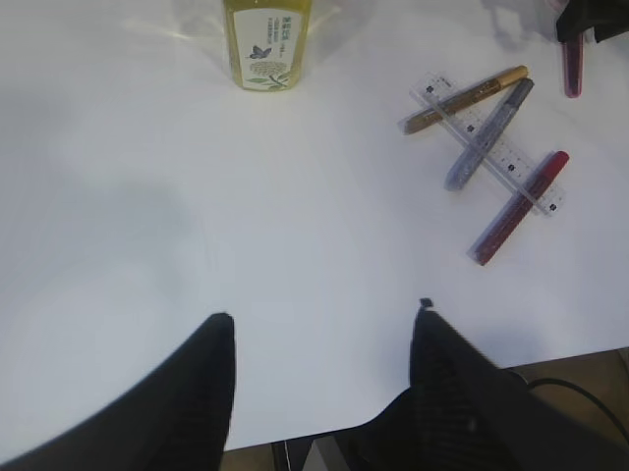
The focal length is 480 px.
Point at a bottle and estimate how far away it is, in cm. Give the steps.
Position in the image: (267, 45)
Opposite edges: (228, 46), (305, 46)
Apparent size = 305 − 228 = 77 px
Real size ≈ 5.7 cm
Depth = focal length × real size ÷ apparent size = 480 × 5.7 ÷ 77 = 35.5 cm
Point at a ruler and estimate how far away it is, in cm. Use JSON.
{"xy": [504, 156], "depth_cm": 44.6}
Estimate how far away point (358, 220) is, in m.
0.421
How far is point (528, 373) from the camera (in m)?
0.473
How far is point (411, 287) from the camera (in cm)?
41.8
